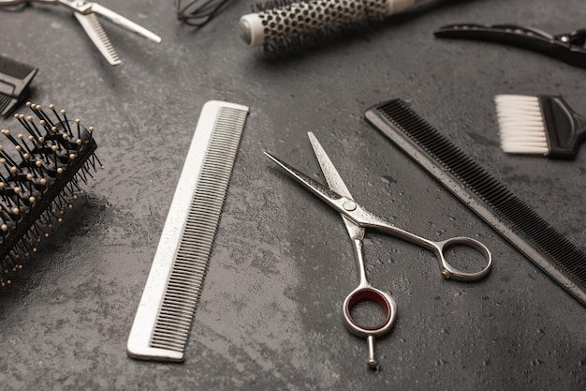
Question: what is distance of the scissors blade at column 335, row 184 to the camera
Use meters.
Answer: Approximately 0.605 m.

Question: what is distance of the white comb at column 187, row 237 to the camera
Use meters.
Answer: It's roughly 0.579 m from the lens.

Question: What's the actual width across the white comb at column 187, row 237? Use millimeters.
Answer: I'd say 31 mm.

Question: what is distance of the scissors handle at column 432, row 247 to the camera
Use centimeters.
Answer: Roughly 57.7 cm.

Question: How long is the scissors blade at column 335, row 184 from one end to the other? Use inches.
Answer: Approximately 3.0 in.

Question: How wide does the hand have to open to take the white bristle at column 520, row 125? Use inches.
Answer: 1.8 in, roughly.

